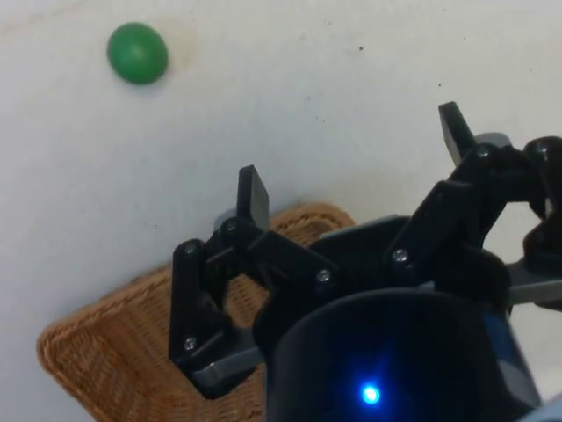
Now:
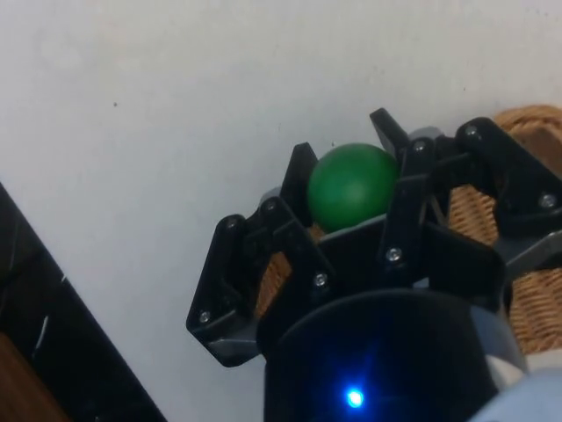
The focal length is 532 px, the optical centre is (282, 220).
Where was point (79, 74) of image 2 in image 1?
out of view
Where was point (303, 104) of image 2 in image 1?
[124, 193]
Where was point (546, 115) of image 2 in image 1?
[323, 212]
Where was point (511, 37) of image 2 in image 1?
[296, 141]
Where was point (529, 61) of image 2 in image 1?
[312, 160]
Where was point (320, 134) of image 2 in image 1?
[144, 218]
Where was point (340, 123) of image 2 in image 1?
[161, 209]
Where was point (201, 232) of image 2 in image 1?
[29, 312]
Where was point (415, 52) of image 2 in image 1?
[221, 151]
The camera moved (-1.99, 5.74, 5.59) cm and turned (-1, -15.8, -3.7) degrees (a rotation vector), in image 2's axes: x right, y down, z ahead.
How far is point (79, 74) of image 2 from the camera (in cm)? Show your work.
Match in image 1: out of view, so can't triangulate
Estimated depth ≈ 47.2 cm
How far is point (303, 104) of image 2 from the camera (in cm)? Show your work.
Match in image 1: (124, 193)
Lens distortion: small
With the camera's turn undone = (124, 193) rotated by (1, 15.8, 3.7) degrees = (277, 180)
Disparity in y = 180 − 104 = 76 px
Pixels from centre = 180 − 220 = -40 px
Depth = (focal length × move down − pixels from centre × move ahead) / disparity = (532 × 5.74 − (-40) × 5.59) / 76 = (3053.68 − (-223.6)) / 76 = 3277.28 / 76 = 43.1 cm
